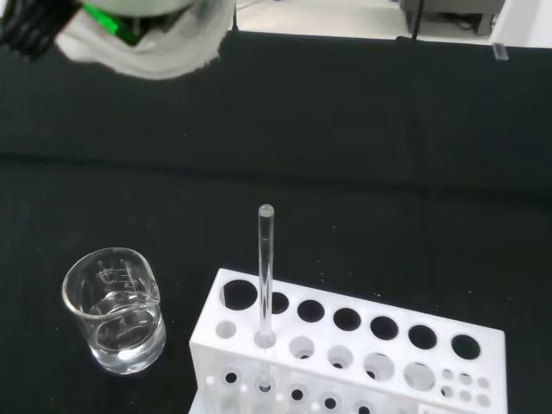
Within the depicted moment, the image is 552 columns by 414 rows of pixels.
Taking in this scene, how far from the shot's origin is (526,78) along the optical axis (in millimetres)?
791

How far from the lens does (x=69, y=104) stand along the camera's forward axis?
0.73m

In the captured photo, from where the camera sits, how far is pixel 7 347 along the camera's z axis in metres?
0.48

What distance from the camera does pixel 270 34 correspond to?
862mm

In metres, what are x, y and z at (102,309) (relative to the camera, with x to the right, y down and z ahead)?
(-0.156, 0.090, 0.470)

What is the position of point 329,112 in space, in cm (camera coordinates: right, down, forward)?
(7.0, -13.2, 72.7)

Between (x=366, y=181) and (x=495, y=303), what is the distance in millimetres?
200

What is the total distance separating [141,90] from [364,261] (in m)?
0.41

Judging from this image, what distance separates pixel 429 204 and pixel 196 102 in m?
0.35

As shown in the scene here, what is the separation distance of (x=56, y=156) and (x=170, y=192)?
0.519ft

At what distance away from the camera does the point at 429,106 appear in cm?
73.9

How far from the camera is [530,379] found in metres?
0.47

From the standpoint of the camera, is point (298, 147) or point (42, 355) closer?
point (42, 355)

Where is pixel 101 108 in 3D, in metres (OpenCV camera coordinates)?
(-0.241, -0.136, 0.721)

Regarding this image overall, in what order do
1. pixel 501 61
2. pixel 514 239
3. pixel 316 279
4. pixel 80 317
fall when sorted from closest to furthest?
pixel 80 317, pixel 316 279, pixel 514 239, pixel 501 61

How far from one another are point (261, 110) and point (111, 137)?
20.1cm

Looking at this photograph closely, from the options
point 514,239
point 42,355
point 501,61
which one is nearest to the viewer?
point 42,355

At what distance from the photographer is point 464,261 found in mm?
556

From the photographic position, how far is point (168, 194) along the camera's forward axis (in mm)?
614

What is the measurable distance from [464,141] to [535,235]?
162 mm

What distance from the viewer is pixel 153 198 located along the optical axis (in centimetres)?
60.9

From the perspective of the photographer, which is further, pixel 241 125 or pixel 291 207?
pixel 241 125

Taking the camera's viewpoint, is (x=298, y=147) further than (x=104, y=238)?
Yes
